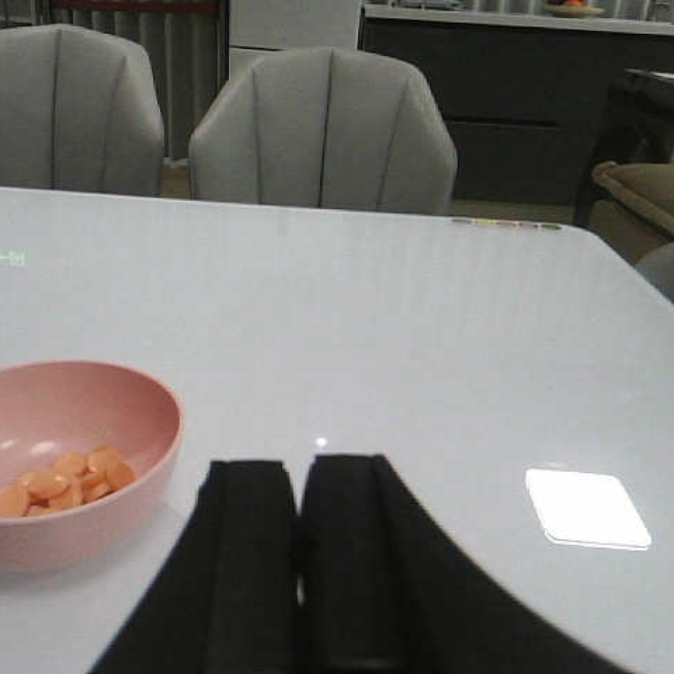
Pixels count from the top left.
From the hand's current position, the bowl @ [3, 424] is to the left.
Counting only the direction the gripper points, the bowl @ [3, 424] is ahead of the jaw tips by 0.23 m.
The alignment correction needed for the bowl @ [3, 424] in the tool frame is 0.15 m left and 0.11 m down.
